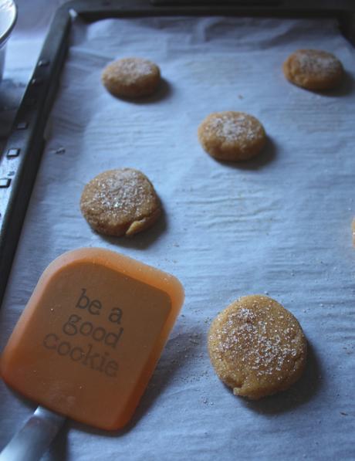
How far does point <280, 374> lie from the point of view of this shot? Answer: 352 mm
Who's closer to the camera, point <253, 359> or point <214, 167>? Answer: point <253, 359>
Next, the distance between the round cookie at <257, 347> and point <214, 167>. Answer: 145 mm
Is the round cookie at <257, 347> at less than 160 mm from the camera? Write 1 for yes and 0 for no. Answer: 0
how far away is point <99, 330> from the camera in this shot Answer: 356 mm
